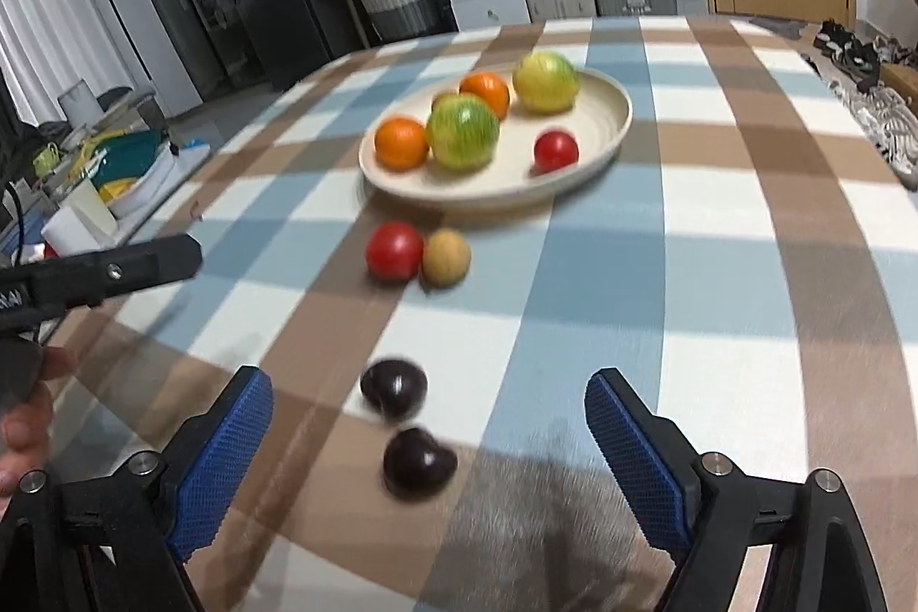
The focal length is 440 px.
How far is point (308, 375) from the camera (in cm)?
21.0
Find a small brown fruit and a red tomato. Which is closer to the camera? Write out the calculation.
Small brown fruit: pixel (446, 257), depth ≈ 21.5 cm
Red tomato: pixel (555, 149), depth ≈ 24.5 cm
Comparison: 21.5 < 24.5
Closer to the camera: small brown fruit
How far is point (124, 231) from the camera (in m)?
0.709
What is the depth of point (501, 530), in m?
0.132
